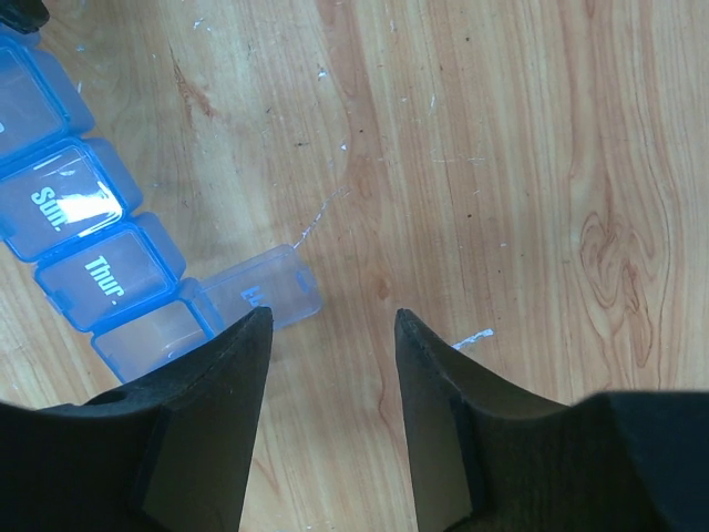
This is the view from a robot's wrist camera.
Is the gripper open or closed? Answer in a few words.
It is open
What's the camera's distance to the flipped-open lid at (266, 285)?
Around 17.0 centimeters.
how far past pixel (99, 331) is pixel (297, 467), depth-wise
Around 7.0 centimeters, I think.
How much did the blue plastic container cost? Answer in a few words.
Can't tell from the photo
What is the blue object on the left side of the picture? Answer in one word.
Pillbox
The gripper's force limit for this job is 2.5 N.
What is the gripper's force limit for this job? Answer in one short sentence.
The gripper's force limit is 2.5 N.
